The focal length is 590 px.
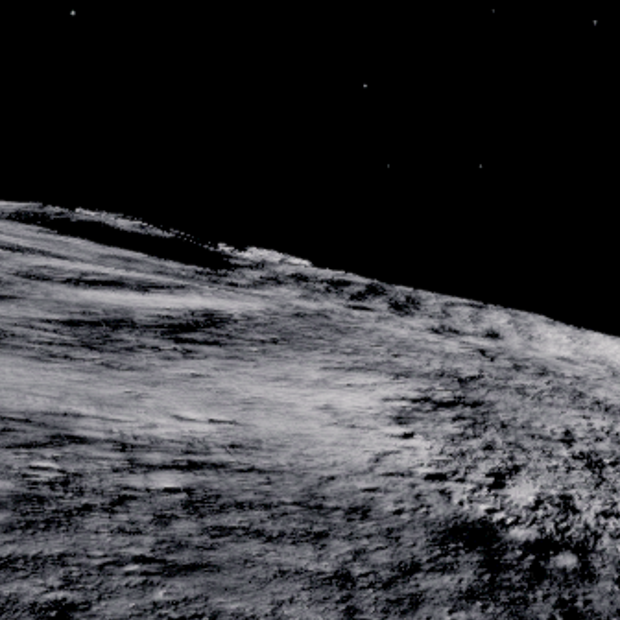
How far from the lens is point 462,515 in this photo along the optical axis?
16.9 m

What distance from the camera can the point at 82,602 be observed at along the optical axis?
9.48 metres

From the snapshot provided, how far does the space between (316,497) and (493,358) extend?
4575 centimetres

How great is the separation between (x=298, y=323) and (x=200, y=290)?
17.7 metres

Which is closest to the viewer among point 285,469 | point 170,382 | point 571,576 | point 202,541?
point 202,541

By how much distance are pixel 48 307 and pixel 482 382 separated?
28978mm

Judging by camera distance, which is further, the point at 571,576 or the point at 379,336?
the point at 379,336

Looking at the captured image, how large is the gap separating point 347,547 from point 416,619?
255 cm

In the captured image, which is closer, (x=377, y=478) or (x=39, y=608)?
(x=39, y=608)

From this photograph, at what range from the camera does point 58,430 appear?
53.7 ft

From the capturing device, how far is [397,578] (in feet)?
41.3

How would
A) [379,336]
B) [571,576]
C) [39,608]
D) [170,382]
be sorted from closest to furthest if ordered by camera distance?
[39,608]
[571,576]
[170,382]
[379,336]

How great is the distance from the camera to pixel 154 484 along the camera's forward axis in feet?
46.9

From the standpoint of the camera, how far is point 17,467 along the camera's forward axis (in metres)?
13.5

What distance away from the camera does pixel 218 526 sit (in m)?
13.0

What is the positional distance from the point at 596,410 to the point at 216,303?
34.4 meters

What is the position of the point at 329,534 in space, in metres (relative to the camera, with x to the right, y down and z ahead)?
(0.55, 4.92, 13.97)

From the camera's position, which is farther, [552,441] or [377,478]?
[552,441]

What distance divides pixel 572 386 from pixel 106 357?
121 feet

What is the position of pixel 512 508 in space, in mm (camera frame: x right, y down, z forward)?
(6253, 5981, 18279)

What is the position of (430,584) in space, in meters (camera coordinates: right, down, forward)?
(2.57, 5.53, 12.67)

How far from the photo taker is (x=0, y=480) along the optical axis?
12678 mm

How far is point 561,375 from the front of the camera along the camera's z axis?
54638 mm
